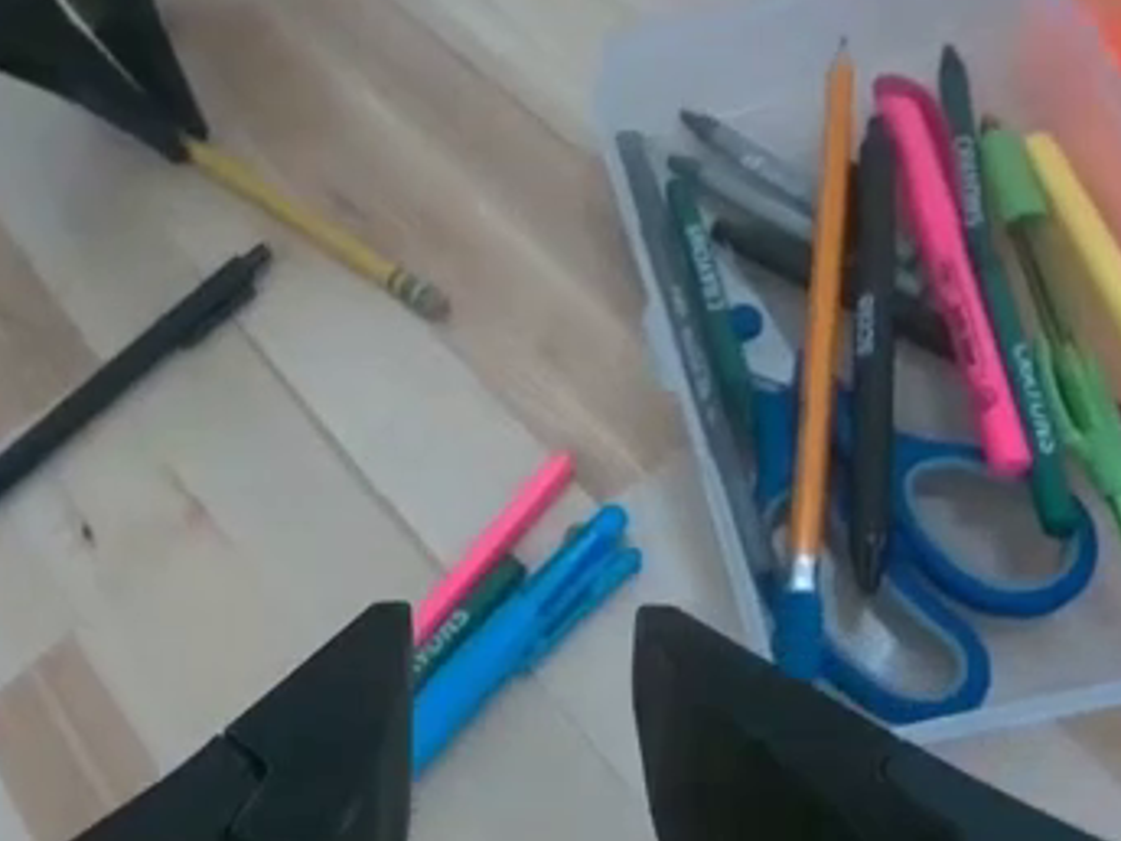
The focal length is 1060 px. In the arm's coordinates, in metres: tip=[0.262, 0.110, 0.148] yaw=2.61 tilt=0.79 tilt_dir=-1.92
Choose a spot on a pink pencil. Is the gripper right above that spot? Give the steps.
Pink pencil: at (539, 490)
Spot straight below the gripper: (593, 805)
Error right in the image ≈ -0.010 m
Error up in the image ≈ 0.084 m
Image right, in the arm's axes = (cos(yaw), sin(yaw)) = (cos(2.61), sin(2.61)) = (-0.862, 0.507)
Image up, in the arm's axes = (-sin(yaw), cos(yaw)) = (-0.507, -0.862)
Move = error right × image right + error up × image up = -0.010 × (-0.862, 0.507) + 0.084 × (-0.507, -0.862) = (-0.034, -0.077) m
Goal = tip + move = (0.262, 0.110) + (-0.034, -0.077) = (0.228, 0.033) m
Distance to move = √((-0.034)² + (-0.077)²) = 0.084 m
Lined up (within 0.02 m)? 0.084 ≥ 0.02, so no
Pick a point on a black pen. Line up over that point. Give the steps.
Black pen: at (219, 295)
Spot straight below the gripper: (593, 805)
Error right in the image ≈ -0.110 m
Error up in the image ≈ 0.162 m
Image right, in the arm's axes = (cos(yaw), sin(yaw)) = (cos(2.61), sin(2.61)) = (-0.862, 0.507)
Image up, in the arm's axes = (-sin(yaw), cos(yaw)) = (-0.507, -0.862)
Move = error right × image right + error up × image up = -0.110 × (-0.862, 0.507) + 0.162 × (-0.507, -0.862) = (0.013, -0.195) m
Goal = tip + move = (0.262, 0.110) + (0.013, -0.195) = (0.275, -0.085) m
Distance to move = √(0.013² + (-0.195)²) = 0.195 m
Already lined up (within 0.02 m)? 0.195 ≥ 0.02, so no
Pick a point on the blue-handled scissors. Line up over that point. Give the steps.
Blue-handled scissors: at (936, 588)
Spot straight below the gripper: (593, 805)
Error right in the image ≈ 0.086 m
Error up in the image ≈ 0.048 m
Image right, in the arm's axes = (cos(yaw), sin(yaw)) = (cos(2.61), sin(2.61)) = (-0.862, 0.507)
Image up, in the arm's axes = (-sin(yaw), cos(yaw)) = (-0.507, -0.862)
Move = error right × image right + error up × image up = 0.086 × (-0.862, 0.507) + 0.048 × (-0.507, -0.862) = (-0.098, 0.002) m
Goal = tip + move = (0.262, 0.110) + (-0.098, 0.002) = (0.164, 0.112) m
Distance to move = √((-0.098)² + 0.002²) = 0.098 m
Already lined up (within 0.02 m)? 0.098 ≥ 0.02, so no
